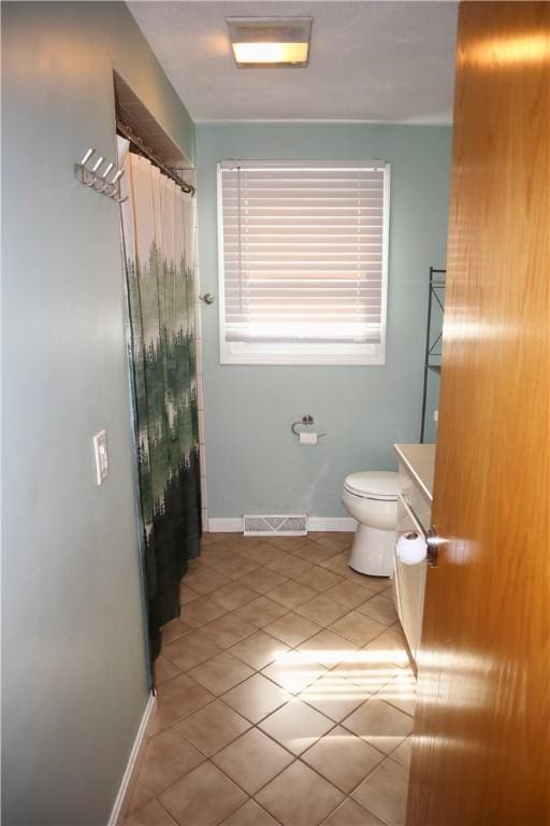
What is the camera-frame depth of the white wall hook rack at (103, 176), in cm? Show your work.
Edge pixels: (75, 164), (126, 198)
Actual size parallel to the image plane ~ 15.6 cm
Size in the image = sqrt((126 - 75)**2 + (198 - 164)**2) = 61 px
Focal length ~ 590 px
Distance = focal length * actual size / size in the image = 590 * 15.6 / 61 = 150.9 cm
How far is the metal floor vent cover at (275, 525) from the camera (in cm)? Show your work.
Edge pixels: (242, 525), (307, 525)
Actual size parallel to the image plane ~ 40.2 cm
Size in the image = 307 - 242 = 65 px
Distance = focal length * actual size / size in the image = 590 * 40.2 / 65 = 364.9 cm
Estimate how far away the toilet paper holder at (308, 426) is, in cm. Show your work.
Edge pixels: (291, 433), (325, 433)
Actual size parallel to the image plane ~ 20.4 cm
Size in the image = 325 - 291 = 34 px
Distance = focal length * actual size / size in the image = 590 * 20.4 / 34 = 354.0 cm
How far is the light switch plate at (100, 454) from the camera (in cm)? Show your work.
Edge pixels: (99, 432), (103, 483)
Actual size parallel to the image plane ~ 13.3 cm
Size in the image = sqrt((103 - 99)**2 + (483 - 432)**2) = 51 px
Distance = focal length * actual size / size in the image = 590 * 13.3 / 51 = 153.9 cm
